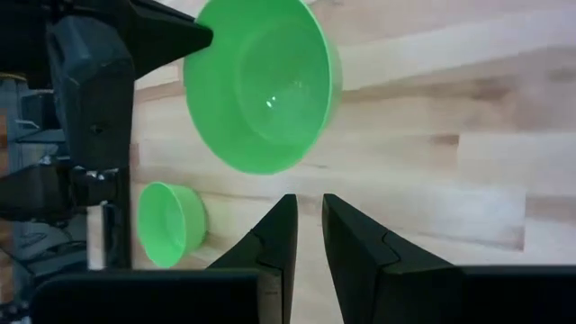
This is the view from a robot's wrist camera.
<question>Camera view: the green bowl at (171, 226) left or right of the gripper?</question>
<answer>left</answer>
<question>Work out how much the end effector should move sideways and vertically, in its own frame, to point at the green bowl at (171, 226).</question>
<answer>left: 190 mm and down: 200 mm</answer>
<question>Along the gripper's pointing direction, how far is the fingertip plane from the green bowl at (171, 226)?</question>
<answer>roughly 292 mm</answer>
